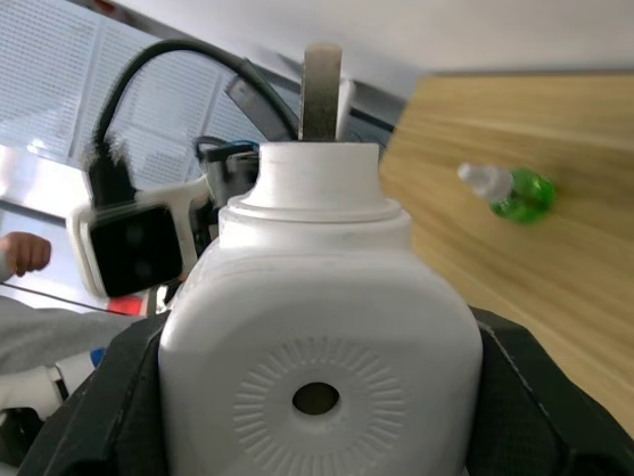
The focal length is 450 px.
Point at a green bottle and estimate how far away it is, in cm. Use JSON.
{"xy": [518, 194], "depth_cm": 35.9}
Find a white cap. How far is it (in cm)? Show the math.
Location: (491, 182)
Endpoints: (462, 180), (512, 186)
Span in the image = √((512 − 462)² + (186 − 180)²) = 50 px
Actual span ≈ 3.8 cm
Depth = focal length × actual span ÷ span in the image = 450 × 3.8 ÷ 50 = 34.2 cm
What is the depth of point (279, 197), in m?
0.077
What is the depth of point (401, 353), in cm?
7.4
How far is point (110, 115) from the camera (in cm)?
20.2
